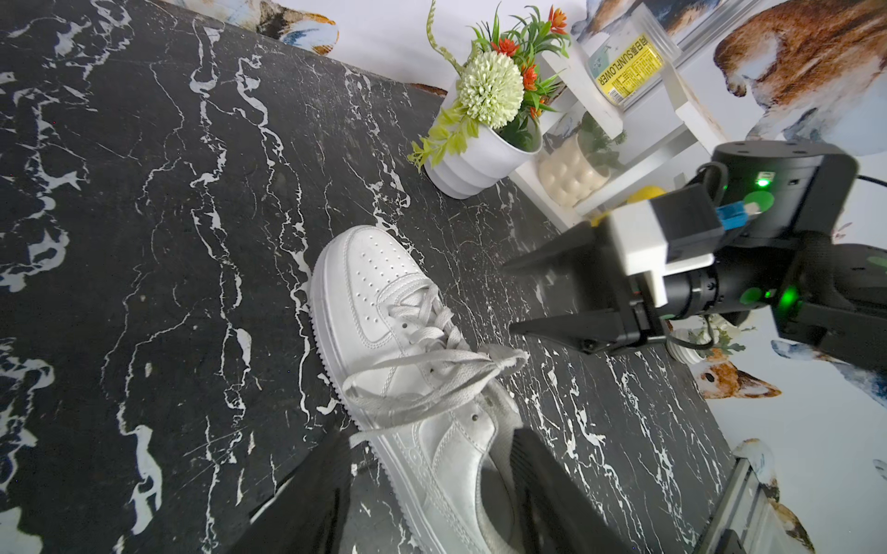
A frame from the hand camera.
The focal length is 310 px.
How much approach distance remains between the fingertips and the shoe?
Looks like 0.08 m.
